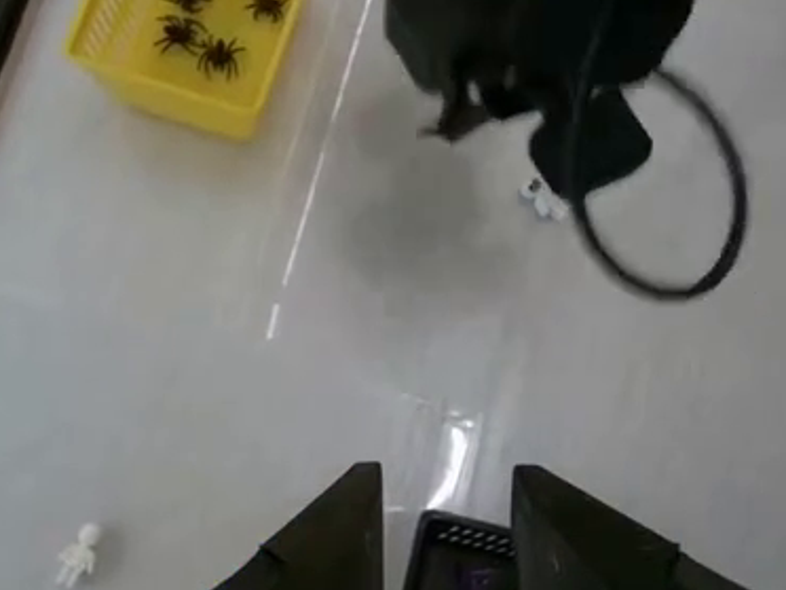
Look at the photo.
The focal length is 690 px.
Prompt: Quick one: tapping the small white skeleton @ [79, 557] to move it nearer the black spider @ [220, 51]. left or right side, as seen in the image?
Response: Left.

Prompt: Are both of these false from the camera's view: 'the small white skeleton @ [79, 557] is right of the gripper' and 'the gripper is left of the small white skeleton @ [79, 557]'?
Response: Yes.

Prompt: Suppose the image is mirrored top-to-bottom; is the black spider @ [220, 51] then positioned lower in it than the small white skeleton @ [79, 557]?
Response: Yes.

